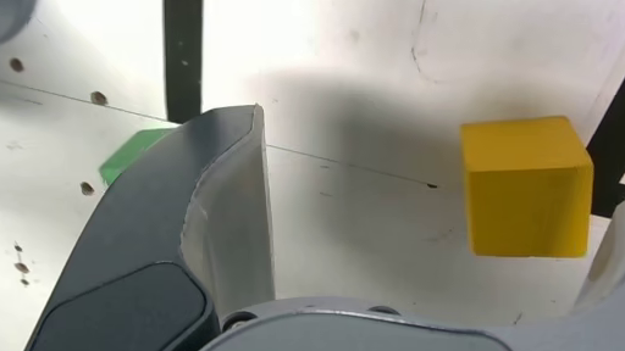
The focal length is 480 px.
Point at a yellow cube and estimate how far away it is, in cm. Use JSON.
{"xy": [527, 166], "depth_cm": 16.6}
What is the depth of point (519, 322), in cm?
24.9
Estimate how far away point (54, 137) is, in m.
0.279
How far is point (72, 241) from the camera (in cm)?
32.5
